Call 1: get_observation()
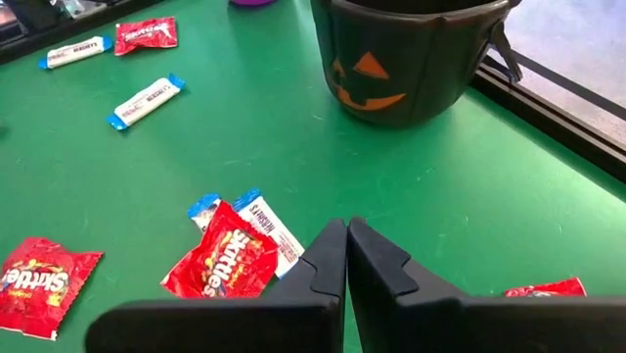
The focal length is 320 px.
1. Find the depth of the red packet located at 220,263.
In camera coordinates, the red packet located at 220,263 has a depth of 24.6 cm.
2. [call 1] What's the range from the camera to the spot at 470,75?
The distance from the camera to the spot at 470,75 comes out to 28.9 cm.
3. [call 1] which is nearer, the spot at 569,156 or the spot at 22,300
Comparing how far the spot at 569,156 and the spot at 22,300 are from the camera, the nearer is the spot at 22,300.
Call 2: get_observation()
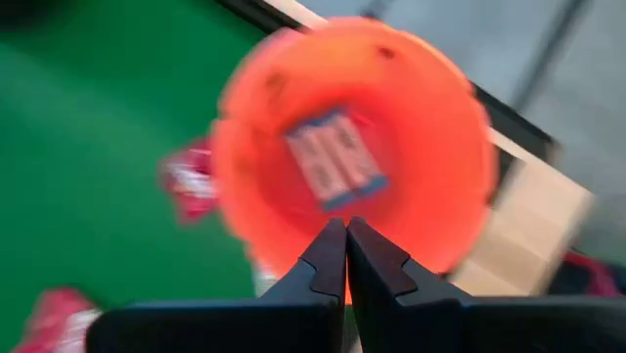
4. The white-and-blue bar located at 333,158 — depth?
The white-and-blue bar located at 333,158 lies at roughly 31.0 cm from the camera.
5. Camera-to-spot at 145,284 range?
From the lens, the spot at 145,284 is about 31.3 cm away.
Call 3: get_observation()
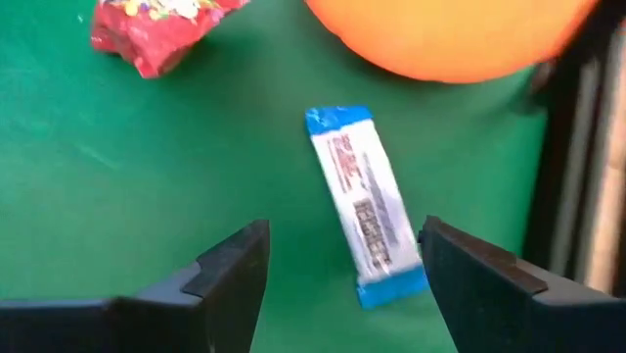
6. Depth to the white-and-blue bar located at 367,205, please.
The white-and-blue bar located at 367,205 has a depth from the camera of 14.7 cm.
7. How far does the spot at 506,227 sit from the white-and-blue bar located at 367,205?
The white-and-blue bar located at 367,205 and the spot at 506,227 are 7.7 cm apart.
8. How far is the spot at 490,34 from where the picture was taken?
The spot at 490,34 is at a depth of 11.3 cm.
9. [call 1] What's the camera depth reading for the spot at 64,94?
The distance between the lens and the spot at 64,94 is 39.8 cm.
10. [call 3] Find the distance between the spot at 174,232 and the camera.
Relative to the camera, the spot at 174,232 sits at a depth of 14.2 cm.
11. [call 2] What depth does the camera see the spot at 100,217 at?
The z-distance from the camera to the spot at 100,217 is 30.7 cm.
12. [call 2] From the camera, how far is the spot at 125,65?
The spot at 125,65 lies at roughly 30.5 cm from the camera.
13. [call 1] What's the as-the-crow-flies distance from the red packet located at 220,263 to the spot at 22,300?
As the crow flies, the red packet located at 220,263 to the spot at 22,300 is 16.5 cm.
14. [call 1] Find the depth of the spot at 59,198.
Seen from the camera, the spot at 59,198 lies at a depth of 31.2 cm.
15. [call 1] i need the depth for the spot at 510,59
Relative to the camera, the spot at 510,59 sits at a depth of 26.7 cm.
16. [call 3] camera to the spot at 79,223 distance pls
The estimated depth of the spot at 79,223 from the camera is 13.8 cm.
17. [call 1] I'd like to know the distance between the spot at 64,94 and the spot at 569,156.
Measured in 3D, the distance from the spot at 64,94 to the spot at 569,156 is 57.8 cm.
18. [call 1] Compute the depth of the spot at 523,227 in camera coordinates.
From where the picture was taken, the spot at 523,227 is about 26.8 cm away.
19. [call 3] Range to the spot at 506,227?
Along the camera's viewing axis, the spot at 506,227 is 16.2 cm out.
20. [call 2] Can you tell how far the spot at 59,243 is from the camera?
The spot at 59,243 has a depth from the camera of 30.3 cm.
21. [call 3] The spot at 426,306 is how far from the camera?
Relative to the camera, the spot at 426,306 sits at a depth of 15.1 cm.
